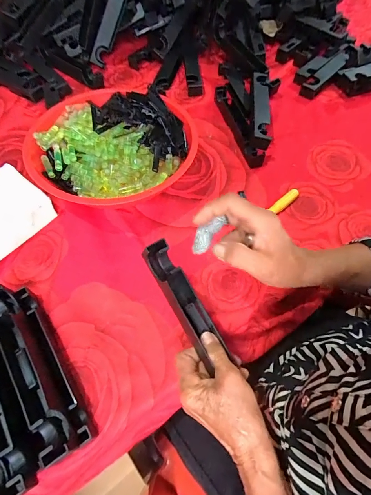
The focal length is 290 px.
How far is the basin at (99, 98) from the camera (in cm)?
44.8
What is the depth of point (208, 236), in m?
0.298
